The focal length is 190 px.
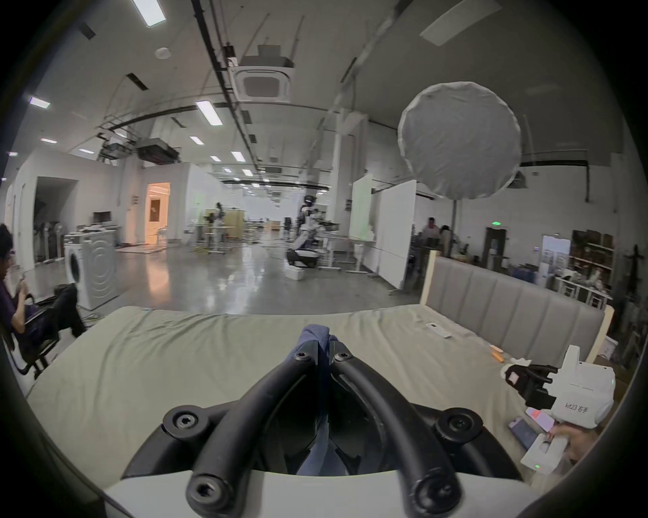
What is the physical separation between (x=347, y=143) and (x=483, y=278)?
6257 mm

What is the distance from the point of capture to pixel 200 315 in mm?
826

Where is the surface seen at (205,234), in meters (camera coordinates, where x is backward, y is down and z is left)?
(-5.303, -0.805, 3.763)

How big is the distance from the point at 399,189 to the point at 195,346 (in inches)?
132.60

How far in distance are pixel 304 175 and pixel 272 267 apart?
496.0 centimetres

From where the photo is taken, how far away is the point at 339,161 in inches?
223.45

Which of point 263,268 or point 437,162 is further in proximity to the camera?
point 263,268

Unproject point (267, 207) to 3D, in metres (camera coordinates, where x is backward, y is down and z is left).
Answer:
(-6.950, -1.984, 2.160)

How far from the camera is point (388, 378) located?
1.830 feet

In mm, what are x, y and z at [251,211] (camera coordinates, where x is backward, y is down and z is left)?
(-6845, -1842, 2748)

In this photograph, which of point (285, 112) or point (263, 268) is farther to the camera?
point (285, 112)

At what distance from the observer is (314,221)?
3.990 metres

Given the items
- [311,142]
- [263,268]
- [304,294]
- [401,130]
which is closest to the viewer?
[401,130]

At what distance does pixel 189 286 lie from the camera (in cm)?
245.1

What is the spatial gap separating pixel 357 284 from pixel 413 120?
270.4cm

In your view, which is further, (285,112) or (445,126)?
(285,112)

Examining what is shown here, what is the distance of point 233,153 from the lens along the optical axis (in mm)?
6052

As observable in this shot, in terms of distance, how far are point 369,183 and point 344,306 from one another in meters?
2.744

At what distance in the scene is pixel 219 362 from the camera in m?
0.548

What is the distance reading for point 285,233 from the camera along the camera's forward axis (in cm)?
681.1

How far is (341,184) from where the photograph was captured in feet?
19.100

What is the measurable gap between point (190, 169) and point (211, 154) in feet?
4.473

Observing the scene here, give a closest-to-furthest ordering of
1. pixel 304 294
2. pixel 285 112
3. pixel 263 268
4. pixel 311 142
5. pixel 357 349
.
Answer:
1. pixel 357 349
2. pixel 304 294
3. pixel 263 268
4. pixel 285 112
5. pixel 311 142
